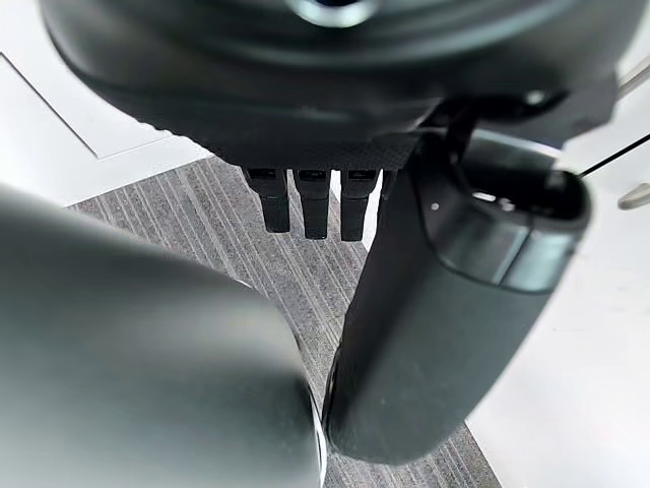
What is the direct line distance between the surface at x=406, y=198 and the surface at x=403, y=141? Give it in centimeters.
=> around 2.0 centimeters
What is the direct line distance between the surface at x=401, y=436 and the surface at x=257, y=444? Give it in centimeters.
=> around 3.1 centimeters
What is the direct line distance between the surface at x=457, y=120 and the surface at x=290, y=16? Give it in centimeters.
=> around 2.8 centimeters
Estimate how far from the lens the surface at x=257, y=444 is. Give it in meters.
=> around 0.066 meters
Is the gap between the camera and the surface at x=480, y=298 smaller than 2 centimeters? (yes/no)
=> no
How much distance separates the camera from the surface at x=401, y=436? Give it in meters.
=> around 0.065 meters
